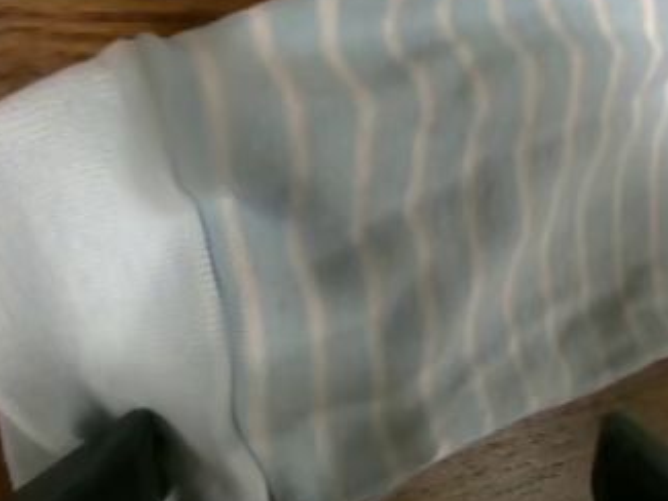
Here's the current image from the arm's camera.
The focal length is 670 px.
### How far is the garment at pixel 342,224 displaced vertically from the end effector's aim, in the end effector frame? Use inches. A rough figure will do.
Up: 1 inch.

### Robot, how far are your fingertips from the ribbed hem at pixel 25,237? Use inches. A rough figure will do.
Roughly 2 inches.

